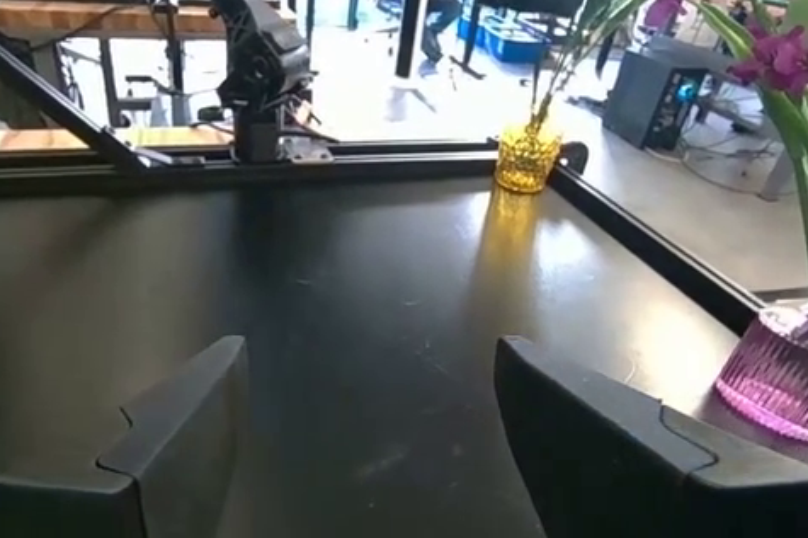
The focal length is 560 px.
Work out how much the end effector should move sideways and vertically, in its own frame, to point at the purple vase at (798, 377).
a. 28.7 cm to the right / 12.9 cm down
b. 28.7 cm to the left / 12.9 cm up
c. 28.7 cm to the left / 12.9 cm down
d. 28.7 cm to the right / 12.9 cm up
a.
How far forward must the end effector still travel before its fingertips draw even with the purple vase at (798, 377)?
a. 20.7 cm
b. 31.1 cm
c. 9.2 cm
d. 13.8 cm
a.
